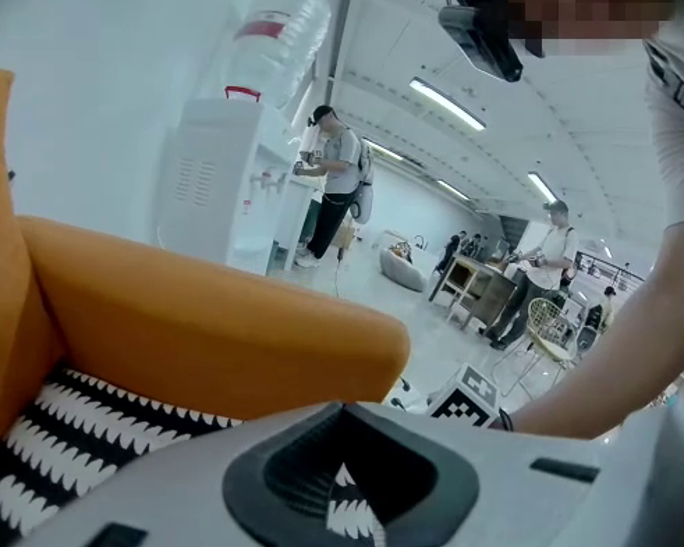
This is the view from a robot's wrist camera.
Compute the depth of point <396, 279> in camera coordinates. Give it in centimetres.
Approx. 291.8 cm
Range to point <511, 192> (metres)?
Approx. 3.659 m
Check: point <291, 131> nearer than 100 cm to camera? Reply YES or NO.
YES
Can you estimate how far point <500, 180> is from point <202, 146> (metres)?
Approx. 4.888 m
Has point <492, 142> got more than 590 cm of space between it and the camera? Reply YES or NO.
NO
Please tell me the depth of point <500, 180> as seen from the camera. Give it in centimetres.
Approx. 349.7 cm
